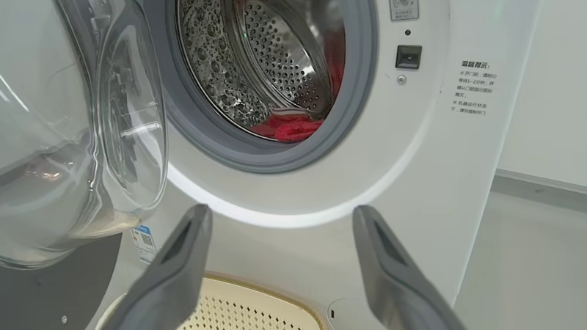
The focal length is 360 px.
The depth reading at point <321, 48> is 76.9 cm.
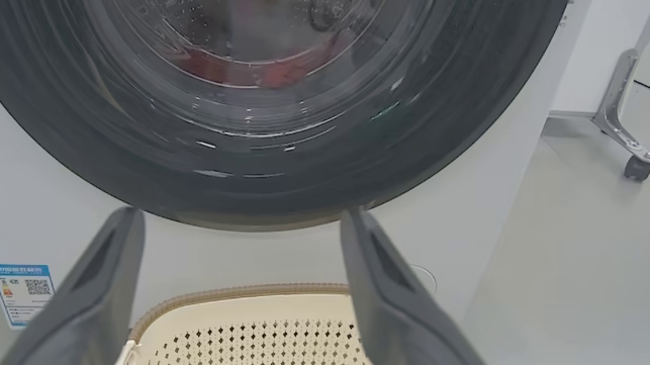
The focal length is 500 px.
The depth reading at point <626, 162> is 118.8 cm.
